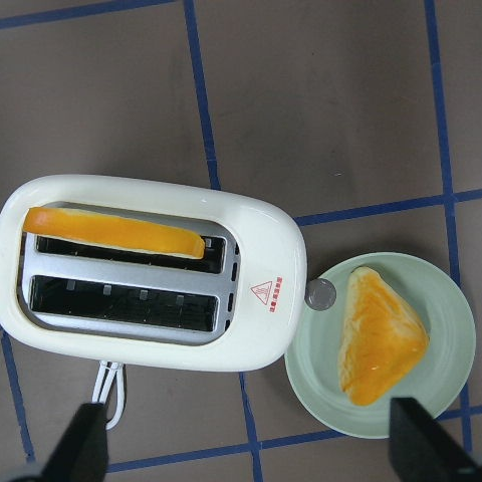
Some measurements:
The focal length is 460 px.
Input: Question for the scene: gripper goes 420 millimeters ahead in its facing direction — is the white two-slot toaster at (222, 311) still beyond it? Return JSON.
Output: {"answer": false}
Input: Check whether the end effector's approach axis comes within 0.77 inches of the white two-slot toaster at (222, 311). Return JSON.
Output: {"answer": true}
